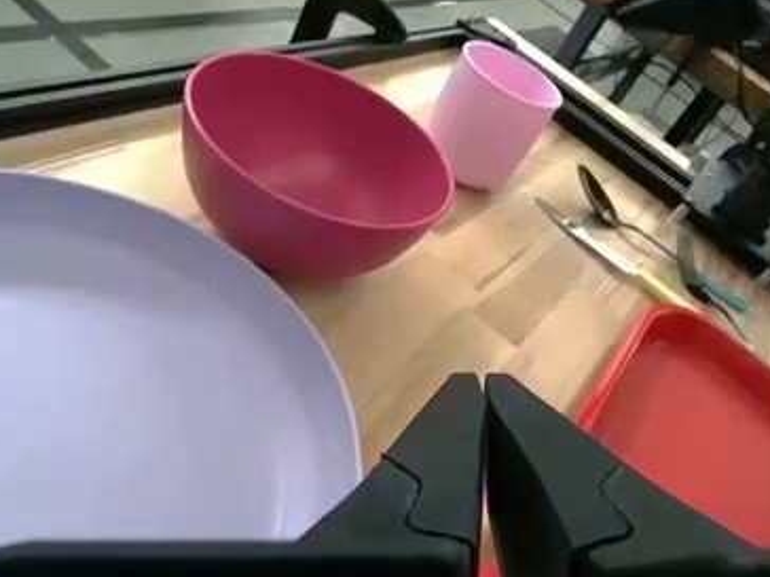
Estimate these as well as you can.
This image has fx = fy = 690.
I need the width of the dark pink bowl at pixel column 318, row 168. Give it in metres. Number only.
0.14
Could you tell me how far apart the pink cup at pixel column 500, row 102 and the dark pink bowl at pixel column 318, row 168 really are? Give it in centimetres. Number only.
15
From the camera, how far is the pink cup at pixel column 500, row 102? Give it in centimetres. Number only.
50
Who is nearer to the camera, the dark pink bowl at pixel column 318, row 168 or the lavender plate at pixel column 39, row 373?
lavender plate
